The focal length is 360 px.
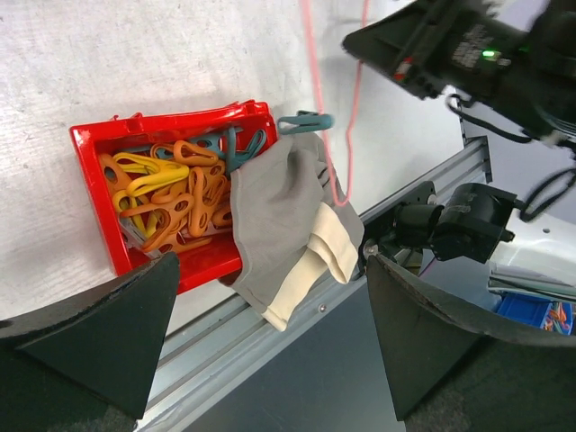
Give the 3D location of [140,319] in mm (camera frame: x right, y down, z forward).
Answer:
(-46, 31, 111)

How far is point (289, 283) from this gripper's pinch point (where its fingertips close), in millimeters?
256

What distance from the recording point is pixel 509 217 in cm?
38.0

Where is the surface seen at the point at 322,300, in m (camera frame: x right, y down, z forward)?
(0.045, 0.098, 0.435)

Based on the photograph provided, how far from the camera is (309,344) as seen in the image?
42.6 cm

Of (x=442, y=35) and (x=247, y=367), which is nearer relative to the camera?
(x=442, y=35)

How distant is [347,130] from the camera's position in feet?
1.47

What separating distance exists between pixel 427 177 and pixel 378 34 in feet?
0.95

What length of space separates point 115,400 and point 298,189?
24.2 centimetres

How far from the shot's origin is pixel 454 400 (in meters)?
0.07

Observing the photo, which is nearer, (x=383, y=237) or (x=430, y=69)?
(x=430, y=69)

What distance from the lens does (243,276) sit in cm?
27.7

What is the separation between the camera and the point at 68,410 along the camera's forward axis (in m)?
0.07

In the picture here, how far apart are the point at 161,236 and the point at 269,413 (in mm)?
253

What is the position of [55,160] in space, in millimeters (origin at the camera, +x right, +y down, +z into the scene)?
(-171, -44, 259)

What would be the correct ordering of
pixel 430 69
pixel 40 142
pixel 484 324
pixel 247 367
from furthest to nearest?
pixel 247 367 > pixel 430 69 > pixel 40 142 > pixel 484 324

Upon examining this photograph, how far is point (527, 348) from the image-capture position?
51mm

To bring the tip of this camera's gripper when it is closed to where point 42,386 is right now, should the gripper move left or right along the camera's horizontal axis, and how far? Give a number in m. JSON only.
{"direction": "left", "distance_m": 0.042}

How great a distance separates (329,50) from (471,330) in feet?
1.37

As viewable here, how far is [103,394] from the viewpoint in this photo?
8.9 cm

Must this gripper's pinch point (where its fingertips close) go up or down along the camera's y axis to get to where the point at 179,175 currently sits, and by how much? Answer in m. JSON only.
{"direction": "up", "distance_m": 0.051}

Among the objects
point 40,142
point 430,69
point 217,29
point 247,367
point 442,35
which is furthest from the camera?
point 247,367

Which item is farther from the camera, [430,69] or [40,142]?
[430,69]

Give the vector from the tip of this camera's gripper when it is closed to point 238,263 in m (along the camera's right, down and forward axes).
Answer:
(-0.031, 0.015, 0.118)

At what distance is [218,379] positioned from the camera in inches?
13.85

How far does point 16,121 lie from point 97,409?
0.793 feet

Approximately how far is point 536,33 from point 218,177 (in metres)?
0.25
